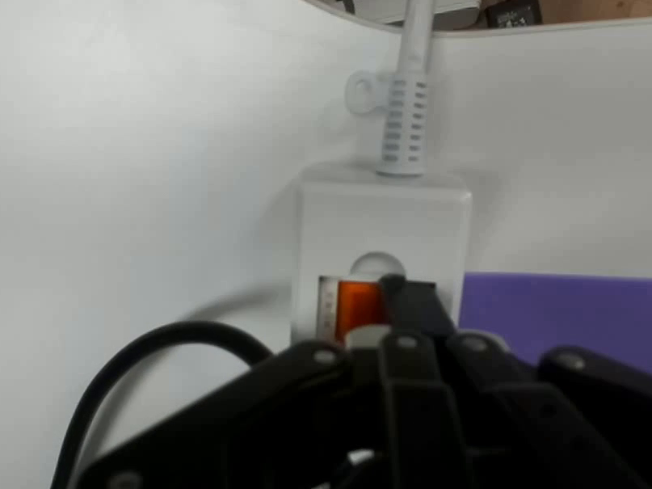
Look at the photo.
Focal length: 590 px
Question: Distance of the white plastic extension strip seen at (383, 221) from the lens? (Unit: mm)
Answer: Close to 167 mm.

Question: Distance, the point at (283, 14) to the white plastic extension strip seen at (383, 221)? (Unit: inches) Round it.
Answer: About 3 in apart.

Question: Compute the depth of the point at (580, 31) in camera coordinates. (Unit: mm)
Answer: It's roughly 187 mm from the lens.

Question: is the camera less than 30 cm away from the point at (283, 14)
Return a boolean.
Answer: True

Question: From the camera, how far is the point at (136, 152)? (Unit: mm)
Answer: Around 203 mm.

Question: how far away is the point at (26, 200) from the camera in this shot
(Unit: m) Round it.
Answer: 0.21 m.

